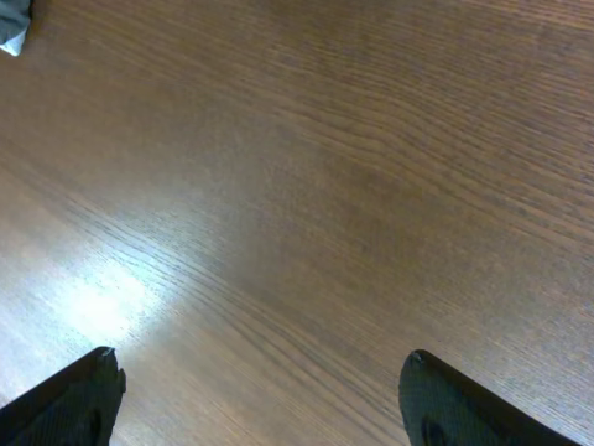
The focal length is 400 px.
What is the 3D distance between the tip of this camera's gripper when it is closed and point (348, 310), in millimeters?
196

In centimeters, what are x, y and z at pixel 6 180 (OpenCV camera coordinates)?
(-33.2, -4.9, 42.7)

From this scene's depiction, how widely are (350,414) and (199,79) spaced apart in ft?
0.910

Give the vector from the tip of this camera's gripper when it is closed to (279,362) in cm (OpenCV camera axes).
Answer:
(-0.5, 7.2, 21.3)

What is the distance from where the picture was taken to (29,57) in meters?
0.398

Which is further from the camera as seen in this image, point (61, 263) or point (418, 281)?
point (61, 263)

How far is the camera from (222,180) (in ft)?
1.035

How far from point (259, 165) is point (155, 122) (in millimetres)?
109

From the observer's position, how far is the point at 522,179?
23.9cm

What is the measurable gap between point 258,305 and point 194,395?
4.28 inches

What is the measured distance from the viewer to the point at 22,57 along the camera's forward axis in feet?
1.316

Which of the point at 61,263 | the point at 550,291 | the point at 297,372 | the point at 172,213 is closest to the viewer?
the point at 550,291

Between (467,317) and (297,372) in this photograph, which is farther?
(297,372)

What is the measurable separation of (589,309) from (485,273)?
0.052m

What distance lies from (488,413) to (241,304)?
0.263 m

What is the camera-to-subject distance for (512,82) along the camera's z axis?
9.33 inches

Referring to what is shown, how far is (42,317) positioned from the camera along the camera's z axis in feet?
1.373

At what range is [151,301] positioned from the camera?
1.159 feet

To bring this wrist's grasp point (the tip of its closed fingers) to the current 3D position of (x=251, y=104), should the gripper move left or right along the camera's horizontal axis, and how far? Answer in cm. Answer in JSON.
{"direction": "left", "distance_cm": 2.6}

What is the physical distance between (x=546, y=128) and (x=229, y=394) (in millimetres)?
289

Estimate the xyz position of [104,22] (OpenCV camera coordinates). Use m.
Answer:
(-0.177, -0.184, 0.352)

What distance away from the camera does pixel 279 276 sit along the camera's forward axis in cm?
30.2

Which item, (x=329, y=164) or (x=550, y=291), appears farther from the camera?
(x=329, y=164)

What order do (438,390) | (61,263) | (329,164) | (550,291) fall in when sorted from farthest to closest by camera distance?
(61,263) > (329,164) > (550,291) > (438,390)

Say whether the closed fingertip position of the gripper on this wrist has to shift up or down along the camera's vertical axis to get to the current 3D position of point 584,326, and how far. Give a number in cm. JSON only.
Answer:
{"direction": "down", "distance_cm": 2.2}

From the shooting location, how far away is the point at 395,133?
263 millimetres

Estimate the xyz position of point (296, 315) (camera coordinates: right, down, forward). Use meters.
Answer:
(-0.001, 0.068, 0.299)
